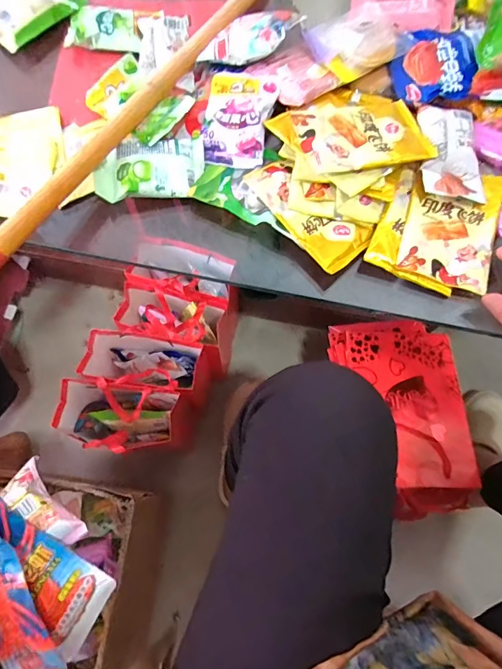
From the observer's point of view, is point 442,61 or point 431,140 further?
point 442,61

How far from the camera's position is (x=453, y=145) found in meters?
0.47

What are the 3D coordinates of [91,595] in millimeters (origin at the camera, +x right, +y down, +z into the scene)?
(-161, 263, 406)

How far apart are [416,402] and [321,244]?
376 mm

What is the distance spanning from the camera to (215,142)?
499mm

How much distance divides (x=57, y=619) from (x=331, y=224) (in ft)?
1.65

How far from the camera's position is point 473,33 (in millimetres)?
527

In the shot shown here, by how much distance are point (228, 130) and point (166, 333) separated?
0.32 meters

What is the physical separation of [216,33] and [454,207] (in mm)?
379

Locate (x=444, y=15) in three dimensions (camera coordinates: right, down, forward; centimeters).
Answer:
(25.8, -42.5, 53.3)

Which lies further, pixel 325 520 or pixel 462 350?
pixel 462 350

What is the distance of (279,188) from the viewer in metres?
0.47

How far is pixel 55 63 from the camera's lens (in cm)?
56.7

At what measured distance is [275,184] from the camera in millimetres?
465

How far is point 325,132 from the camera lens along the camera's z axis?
46.1 cm

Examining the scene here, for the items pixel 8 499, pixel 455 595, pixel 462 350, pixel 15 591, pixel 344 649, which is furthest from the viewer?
pixel 462 350

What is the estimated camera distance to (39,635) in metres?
0.38

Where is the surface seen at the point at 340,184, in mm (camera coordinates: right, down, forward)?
(103, -172, 457)

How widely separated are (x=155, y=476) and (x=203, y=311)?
34.5 cm

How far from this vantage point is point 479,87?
52.4 cm

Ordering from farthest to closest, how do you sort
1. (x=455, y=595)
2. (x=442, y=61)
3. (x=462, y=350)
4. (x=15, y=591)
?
(x=462, y=350)
(x=455, y=595)
(x=442, y=61)
(x=15, y=591)

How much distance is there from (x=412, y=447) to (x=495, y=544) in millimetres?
329
